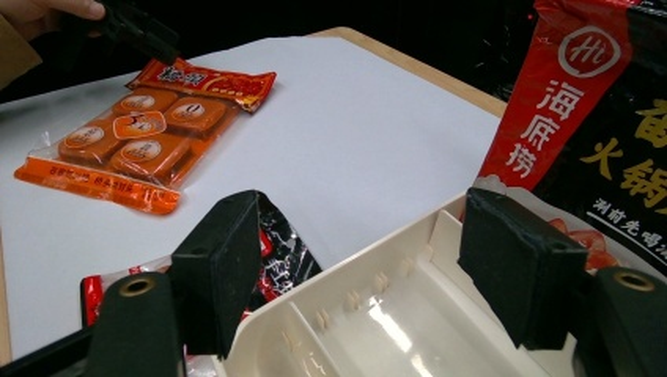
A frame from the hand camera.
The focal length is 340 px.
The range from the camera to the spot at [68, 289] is 252 mm.
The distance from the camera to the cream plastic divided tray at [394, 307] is 244 mm.
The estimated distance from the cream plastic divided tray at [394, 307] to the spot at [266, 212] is 124 mm.
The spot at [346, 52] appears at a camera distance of 558 mm.
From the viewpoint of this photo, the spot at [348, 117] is 424 mm away.
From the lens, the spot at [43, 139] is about 377 mm away.
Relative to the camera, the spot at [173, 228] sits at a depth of 295 mm.
